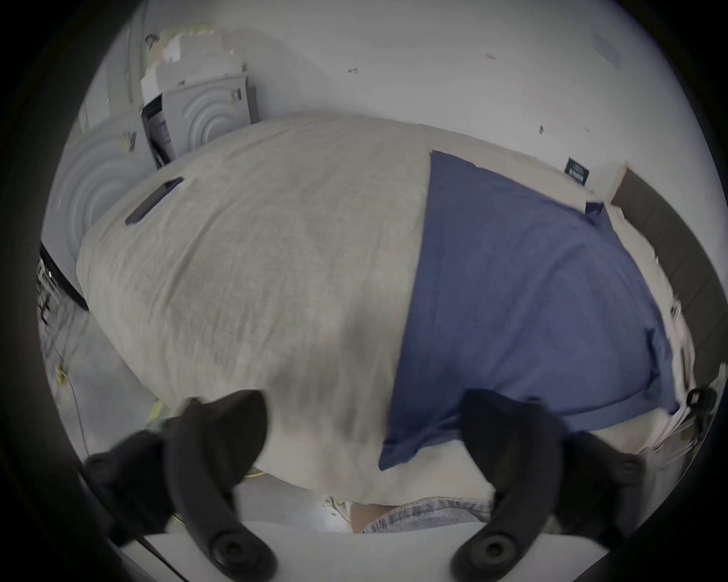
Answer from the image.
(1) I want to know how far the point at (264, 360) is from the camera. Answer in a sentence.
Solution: Seen from the camera, the point at (264, 360) lies at a depth of 0.14 meters.
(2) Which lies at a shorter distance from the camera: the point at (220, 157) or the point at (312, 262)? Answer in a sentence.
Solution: Of the point at (312, 262) and the point at (220, 157), the one nearer the lens is the point at (312, 262).
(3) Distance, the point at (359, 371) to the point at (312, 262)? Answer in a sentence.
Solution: The point at (312, 262) lies at a distance from the point at (359, 371) of about 0.11 meters.
